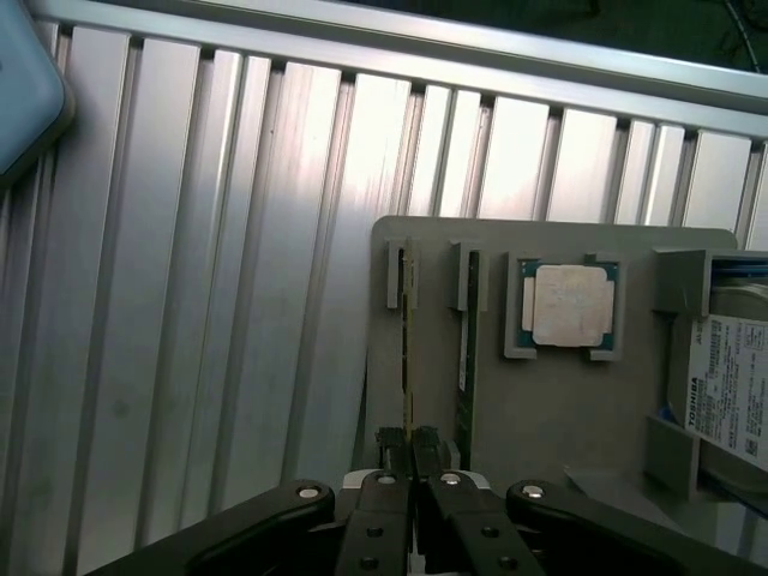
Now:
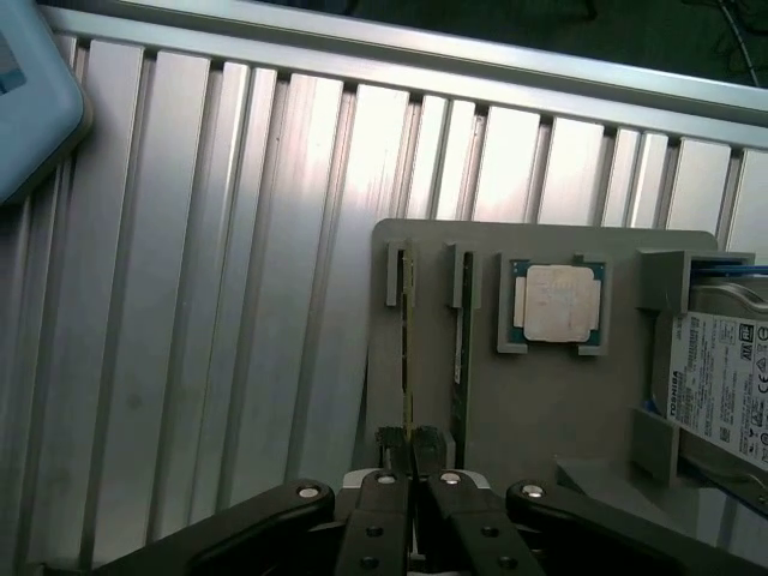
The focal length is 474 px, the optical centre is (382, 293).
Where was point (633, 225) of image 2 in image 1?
[647, 222]
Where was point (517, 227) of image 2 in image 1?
[525, 225]
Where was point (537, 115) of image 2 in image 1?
[545, 106]
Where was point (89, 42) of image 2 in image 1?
[71, 29]
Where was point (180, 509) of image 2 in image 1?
[169, 518]
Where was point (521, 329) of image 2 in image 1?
[530, 333]
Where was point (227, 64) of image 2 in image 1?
[218, 52]
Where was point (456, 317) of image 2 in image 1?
[461, 320]
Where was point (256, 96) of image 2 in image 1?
[248, 86]
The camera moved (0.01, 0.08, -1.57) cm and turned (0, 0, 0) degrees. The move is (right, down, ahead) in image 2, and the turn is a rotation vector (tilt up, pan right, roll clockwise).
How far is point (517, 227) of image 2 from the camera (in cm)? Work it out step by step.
Same point in image 1: (525, 225)
Lens distortion: small
Corrected for the turn = (525, 225) rotated by (0, 0, 0) degrees = (525, 225)
Shift in x = 525 - 517 = 8 px, too small to triangulate
Estimated depth ≈ 27.8 cm
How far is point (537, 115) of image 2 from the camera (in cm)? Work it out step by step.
Same point in image 1: (545, 106)
Lens distortion: small
Corrected for the turn = (545, 106) rotated by (0, 0, 0) degrees = (545, 106)
Shift in y = 106 - 115 = -9 px, too small to triangulate
Estimated depth ≈ 28.4 cm
